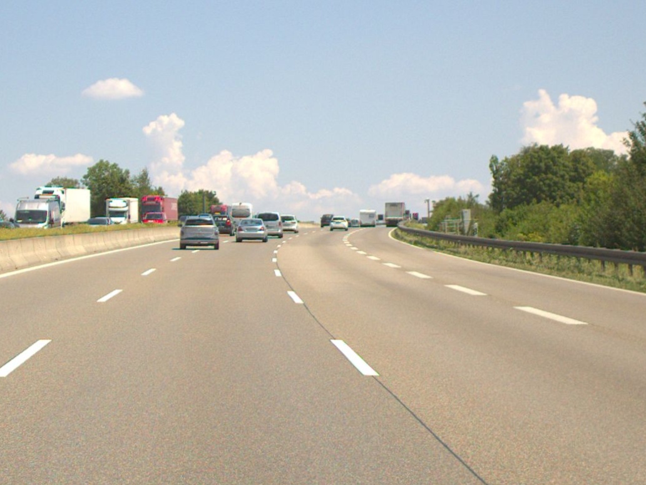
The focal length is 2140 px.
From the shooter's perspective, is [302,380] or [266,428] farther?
[302,380]

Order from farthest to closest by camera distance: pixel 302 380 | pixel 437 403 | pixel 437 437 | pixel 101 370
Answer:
pixel 101 370
pixel 302 380
pixel 437 403
pixel 437 437

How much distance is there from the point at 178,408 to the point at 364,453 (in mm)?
3347

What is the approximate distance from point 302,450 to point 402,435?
1.33 m

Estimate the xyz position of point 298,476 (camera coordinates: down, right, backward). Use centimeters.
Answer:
(135, -14, -1248)

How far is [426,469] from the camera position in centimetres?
1297

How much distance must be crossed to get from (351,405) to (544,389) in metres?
2.64

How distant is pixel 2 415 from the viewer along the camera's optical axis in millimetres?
16170

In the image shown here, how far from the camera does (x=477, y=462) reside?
13.5 metres

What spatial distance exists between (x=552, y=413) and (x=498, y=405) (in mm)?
712

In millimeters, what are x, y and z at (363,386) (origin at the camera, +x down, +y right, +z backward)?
(1292, 361, -19397)

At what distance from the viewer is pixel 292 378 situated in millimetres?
20085

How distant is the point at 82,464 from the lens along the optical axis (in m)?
13.1

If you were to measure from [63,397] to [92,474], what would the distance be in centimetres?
511

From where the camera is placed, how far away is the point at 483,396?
18405 millimetres

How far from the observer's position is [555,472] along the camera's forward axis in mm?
13103

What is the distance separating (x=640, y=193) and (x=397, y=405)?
2186 inches

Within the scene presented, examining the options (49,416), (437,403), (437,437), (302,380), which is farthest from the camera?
(302,380)

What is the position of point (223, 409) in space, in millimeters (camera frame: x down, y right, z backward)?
(1318, -788, -17067)

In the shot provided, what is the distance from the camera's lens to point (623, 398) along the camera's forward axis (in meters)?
18.4

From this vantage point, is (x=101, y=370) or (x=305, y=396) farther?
(x=101, y=370)

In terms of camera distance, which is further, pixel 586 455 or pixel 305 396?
pixel 305 396

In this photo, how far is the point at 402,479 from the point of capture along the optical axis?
41.3ft
